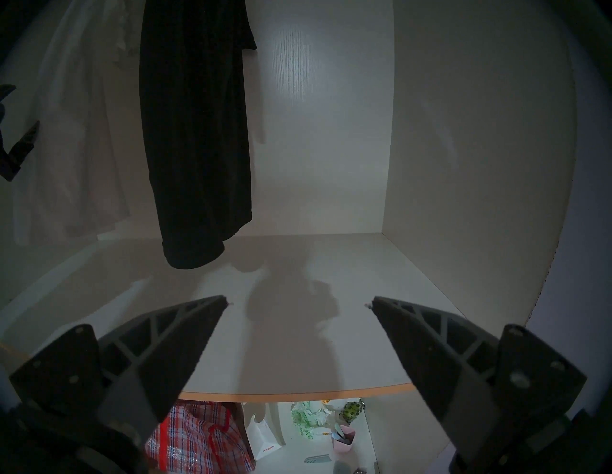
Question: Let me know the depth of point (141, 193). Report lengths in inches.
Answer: 26.6

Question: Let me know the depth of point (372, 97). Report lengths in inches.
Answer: 23.9

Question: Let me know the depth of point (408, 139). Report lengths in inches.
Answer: 22.0

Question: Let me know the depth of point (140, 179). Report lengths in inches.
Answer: 26.0

